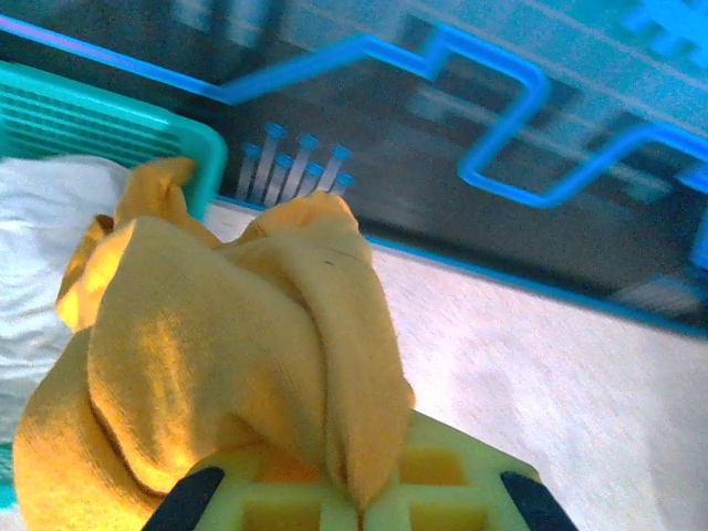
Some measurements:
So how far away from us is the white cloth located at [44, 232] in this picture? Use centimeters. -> 40.3
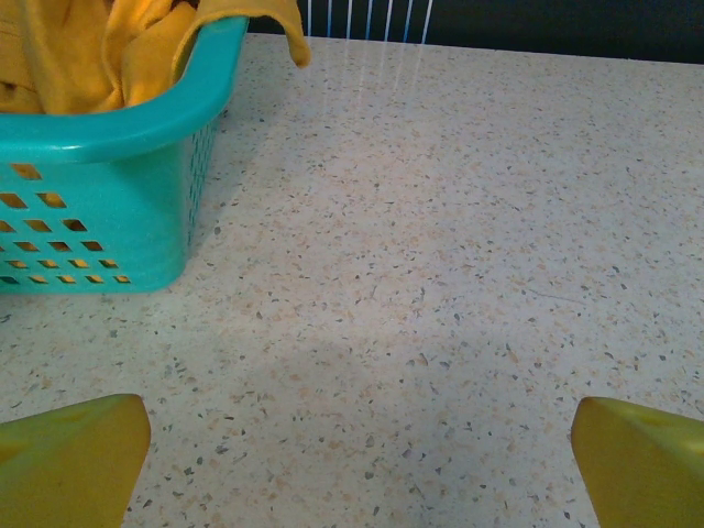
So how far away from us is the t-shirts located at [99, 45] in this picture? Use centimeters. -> 16.9
